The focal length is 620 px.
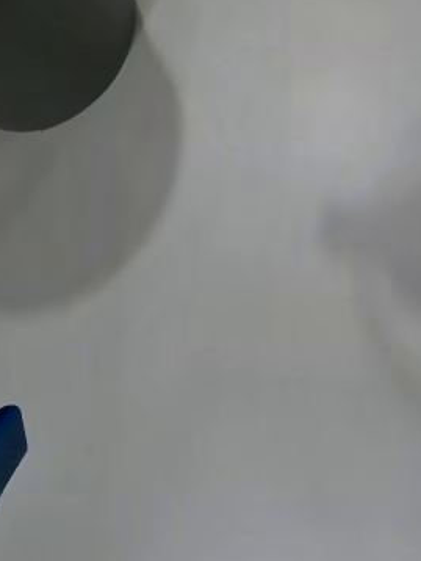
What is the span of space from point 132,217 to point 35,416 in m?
0.142

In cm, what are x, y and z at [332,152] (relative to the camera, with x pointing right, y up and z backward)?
(7.7, 8.1, -38.0)

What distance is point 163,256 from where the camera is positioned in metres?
0.402

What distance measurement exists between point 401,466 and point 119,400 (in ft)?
0.571

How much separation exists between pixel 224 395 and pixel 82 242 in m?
0.141

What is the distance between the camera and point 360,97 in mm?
380

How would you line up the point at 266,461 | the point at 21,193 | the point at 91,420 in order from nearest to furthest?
the point at 266,461, the point at 91,420, the point at 21,193

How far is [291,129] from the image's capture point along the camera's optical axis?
0.390 meters

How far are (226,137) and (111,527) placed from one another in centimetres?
25.3

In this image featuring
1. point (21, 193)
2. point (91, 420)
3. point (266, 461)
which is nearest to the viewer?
point (266, 461)

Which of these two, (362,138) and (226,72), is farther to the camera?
(226,72)

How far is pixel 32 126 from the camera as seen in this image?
433 millimetres

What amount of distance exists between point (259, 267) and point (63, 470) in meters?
0.176

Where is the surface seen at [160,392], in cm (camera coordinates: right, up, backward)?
(-3.0, -6.9, -38.8)

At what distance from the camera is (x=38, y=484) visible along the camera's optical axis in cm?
40.3

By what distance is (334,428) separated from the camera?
0.355 meters

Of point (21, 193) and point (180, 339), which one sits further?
point (21, 193)

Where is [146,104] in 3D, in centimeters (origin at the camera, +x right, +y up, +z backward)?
(-4.4, 12.2, -42.4)

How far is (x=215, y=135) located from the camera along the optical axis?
405 millimetres

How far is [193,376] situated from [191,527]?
0.284 feet

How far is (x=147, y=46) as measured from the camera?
43.1 cm

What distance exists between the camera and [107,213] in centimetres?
41.8

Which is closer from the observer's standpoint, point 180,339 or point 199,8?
point 180,339
